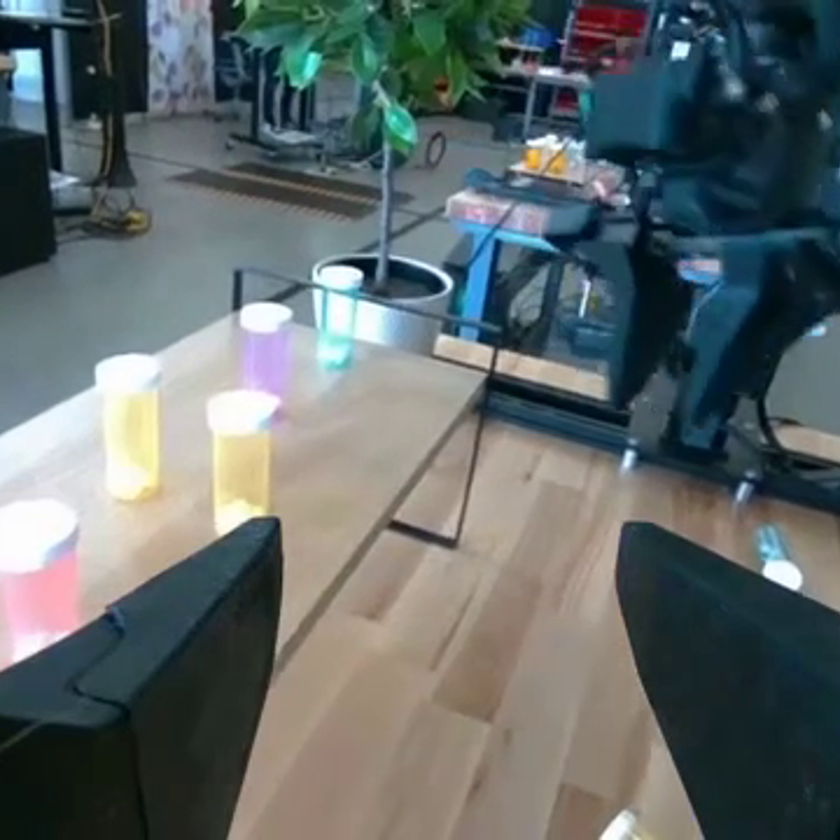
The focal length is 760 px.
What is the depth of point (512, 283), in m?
2.167
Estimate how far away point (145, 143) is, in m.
5.633
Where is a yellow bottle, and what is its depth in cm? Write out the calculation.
Position in the image: (129, 372)
Endpoints: (128, 355), (128, 500)
Size in pixels = 500 - 355 = 145 px
Actual size ≈ 6.8 cm
Depth = focal length · actual size / size in pixels = 760 · 6.8 / 145 = 35.6 cm
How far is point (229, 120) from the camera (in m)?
6.138
